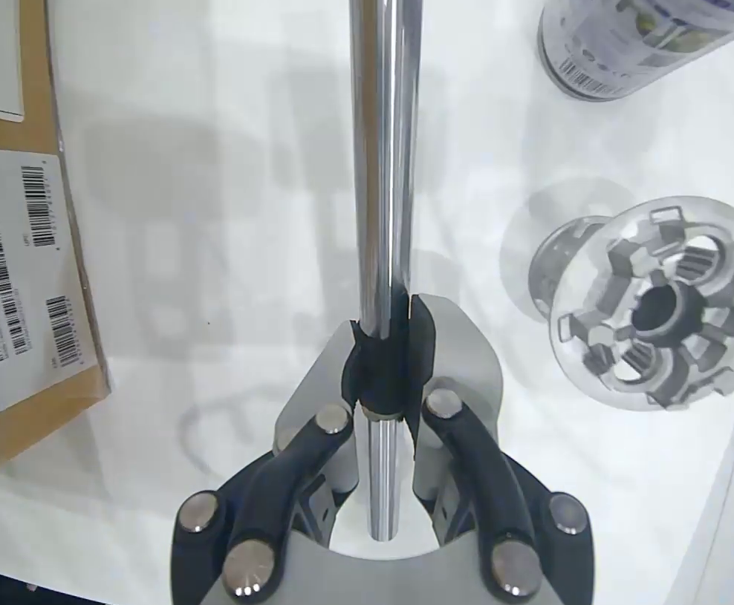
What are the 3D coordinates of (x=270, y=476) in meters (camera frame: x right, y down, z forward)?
(-0.021, 0.038, 0.077)

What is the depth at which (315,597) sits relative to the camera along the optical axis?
5.9 cm

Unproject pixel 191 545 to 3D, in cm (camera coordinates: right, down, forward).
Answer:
(-3.5, 4.8, 7.0)

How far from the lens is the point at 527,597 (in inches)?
2.22

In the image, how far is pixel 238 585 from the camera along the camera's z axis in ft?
0.20

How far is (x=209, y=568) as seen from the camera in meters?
0.07

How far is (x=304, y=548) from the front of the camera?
0.07 metres

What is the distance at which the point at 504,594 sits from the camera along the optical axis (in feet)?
0.19

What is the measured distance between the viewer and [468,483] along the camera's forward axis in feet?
0.24

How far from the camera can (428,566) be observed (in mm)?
62

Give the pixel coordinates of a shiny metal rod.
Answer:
(385, 101)
